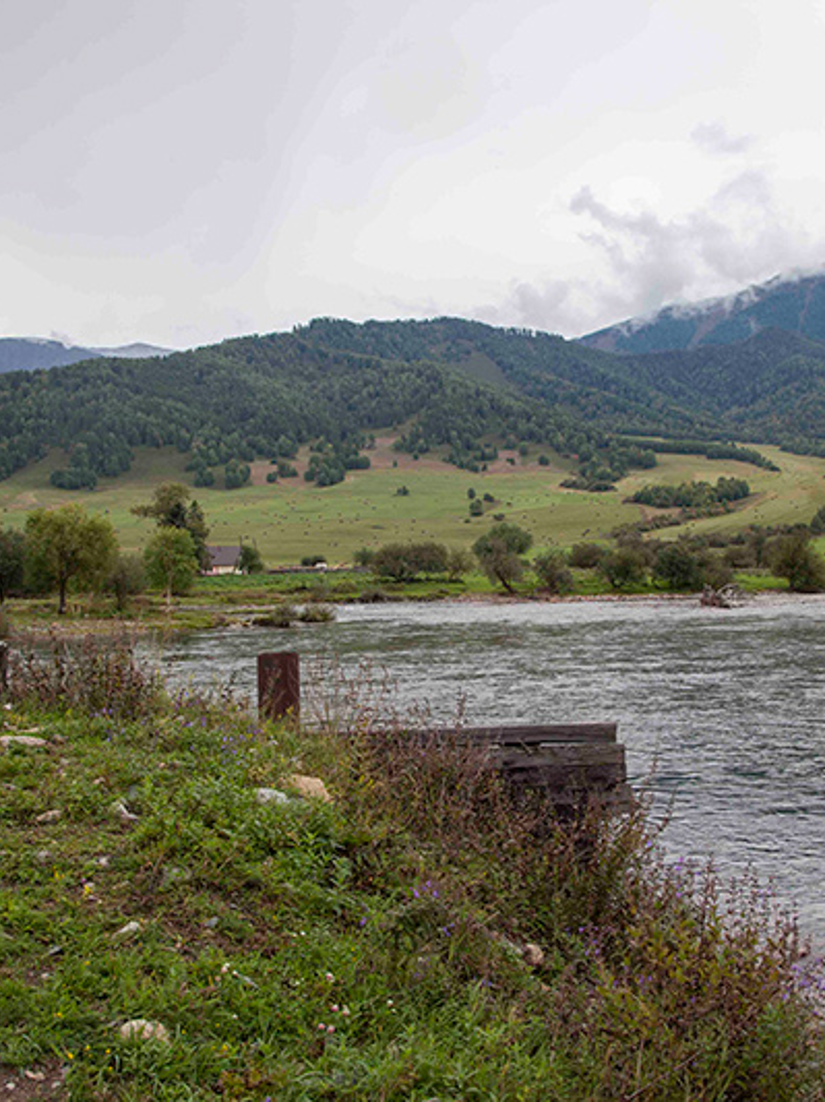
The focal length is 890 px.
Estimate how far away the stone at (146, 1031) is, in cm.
406.6
